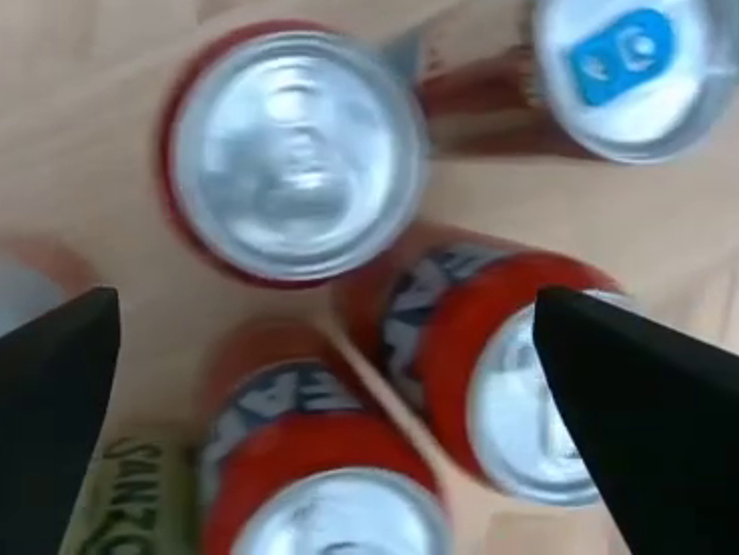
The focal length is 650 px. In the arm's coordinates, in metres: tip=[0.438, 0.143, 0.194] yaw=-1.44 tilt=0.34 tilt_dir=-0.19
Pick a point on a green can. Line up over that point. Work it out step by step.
Green can: pixel (133, 511)
Going straight down, the gripper lands at: (307, 277)
Offset right in the picture: about -0.044 m
Offset up in the picture: about -0.084 m
Picture right, in the arm's axes = (cos(yaw), sin(yaw)) = (cos(-1.44), sin(-1.44)) = (0.130, -0.991)
Picture up, in the arm's axes = (-sin(yaw), cos(yaw)) = (0.991, 0.130)
Move = offset right * picture right + offset up * picture up = -0.044 * (0.130, -0.991) + (-0.084) * (0.991, 0.130) = (-0.089, 0.033) m
Goal = tip + move = (0.438, 0.143) + (-0.089, 0.033) = (0.349, 0.176) m
Distance to move = sqrt((-0.089)^2 + 0.033^2) = 0.095 m
Lined up to begin with (within 0.02 m)? 0.095 >= 0.02, so no
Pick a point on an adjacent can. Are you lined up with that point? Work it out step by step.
Adjacent can: pixel (293, 151)
Going straight down, the gripper lands at: (307, 277)
Offset right in the picture: about -0.004 m
Offset up in the picture: about 0.027 m
Picture right, in the arm's axes = (cos(yaw), sin(yaw)) = (cos(-1.44), sin(-1.44)) = (0.130, -0.991)
Picture up, in the arm's axes = (-sin(yaw), cos(yaw)) = (0.991, 0.130)
Move = offset right * picture right + offset up * picture up = -0.004 * (0.130, -0.991) + 0.027 * (0.991, 0.130) = (0.026, 0.007) m
Goal = tip + move = (0.438, 0.143) + (0.026, 0.007) = (0.464, 0.150) m
Distance to move = sqrt(0.026^2 + 0.007^2) = 0.027 m
Lined up (within 0.02 m)? 0.027 >= 0.02, so no
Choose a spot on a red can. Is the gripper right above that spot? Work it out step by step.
Red can: pixel (435, 305)
Going straight down, the gripper lands at: (307, 277)
Offset right in the picture: about 0.040 m
Offset up in the picture: about -0.012 m
Picture right, in the arm's axes = (cos(yaw), sin(yaw)) = (cos(-1.44), sin(-1.44)) = (0.130, -0.991)
Picture up, in the arm's axes = (-sin(yaw), cos(yaw)) = (0.991, 0.130)
Move = offset right * picture right + offset up * picture up = 0.040 * (0.130, -0.991) + (-0.012) * (0.991, 0.130) = (-0.007, -0.041) m
Goal = tip + move = (0.438, 0.143) + (-0.007, -0.041) = (0.431, 0.102) m
Distance to move = sqrt((-0.007)^2 + (-0.041)^2) = 0.042 m
Lined up (within 0.02 m)? 0.042 >= 0.02, so no
